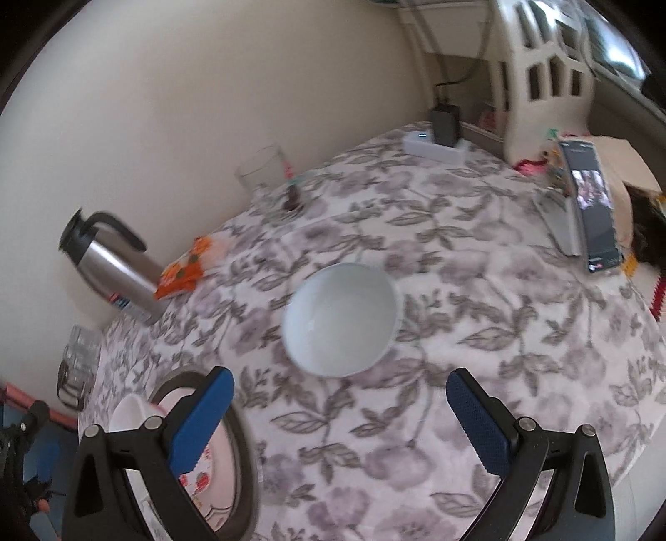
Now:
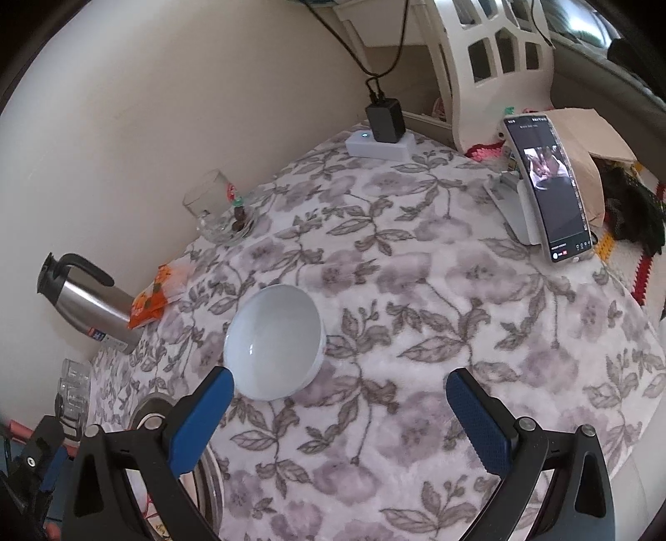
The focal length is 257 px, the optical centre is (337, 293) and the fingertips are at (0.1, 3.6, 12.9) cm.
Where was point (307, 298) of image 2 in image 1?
[381, 279]
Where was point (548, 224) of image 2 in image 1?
[588, 239]
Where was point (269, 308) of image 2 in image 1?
[335, 285]
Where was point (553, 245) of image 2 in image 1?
[591, 258]
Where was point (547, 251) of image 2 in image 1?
[586, 263]
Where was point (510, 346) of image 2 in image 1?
[554, 341]
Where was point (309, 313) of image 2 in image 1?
[382, 293]
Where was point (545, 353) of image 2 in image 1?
[581, 351]
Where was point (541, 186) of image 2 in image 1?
[585, 205]
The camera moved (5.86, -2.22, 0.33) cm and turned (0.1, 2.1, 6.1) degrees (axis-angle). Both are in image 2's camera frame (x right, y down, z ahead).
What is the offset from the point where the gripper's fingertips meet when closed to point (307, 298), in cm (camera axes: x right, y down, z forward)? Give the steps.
Match in image 1: (381, 279)
Lens distortion: small
With the camera's turn undone = (381, 279) rotated by (-0.1, -2.1, -6.1) degrees = (370, 275)
Disparity in x = 370 - 307 = 63 px
Pixels from centre = 370 - 337 = 33 px
Depth = (focal length × move right - pixels from centre × move ahead) / disparity = (257 × 5.86 - 33 × 0.33) / 63 = (1506.02 - 10.89) / 63 = 1495.13 / 63 = 23.7 cm
Right of the camera = (x - centre x) × depth / focal length = (307 - 337) × 23.7 / 257 = -2.8 cm
Down from the camera = (y - centre y) × depth / focal length = (298 - 293) × 23.7 / 257 = 0.5 cm
Offset = (right, down, depth) - fingertips = (-2.8, 0.5, 23.7) - (0.1, 3.6, 12.9) = (-2.9, -3.1, 10.8) cm
Would the fingertips close on that exact spot? no
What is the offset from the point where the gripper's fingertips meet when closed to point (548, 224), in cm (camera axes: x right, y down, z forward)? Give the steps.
Match in image 1: (588, 239)
Lens distortion: too large to triangulate
Estimated depth ≈ 18.4 cm
Right of the camera ≈ 21.0 cm
Down from the camera ≈ -6.9 cm
Offset = (right, down, depth) - fingertips = (21.0, -6.9, 18.4) - (0.1, 3.6, 12.9) = (20.9, -10.5, 5.5) cm
Would the fingertips close on that exact spot? no
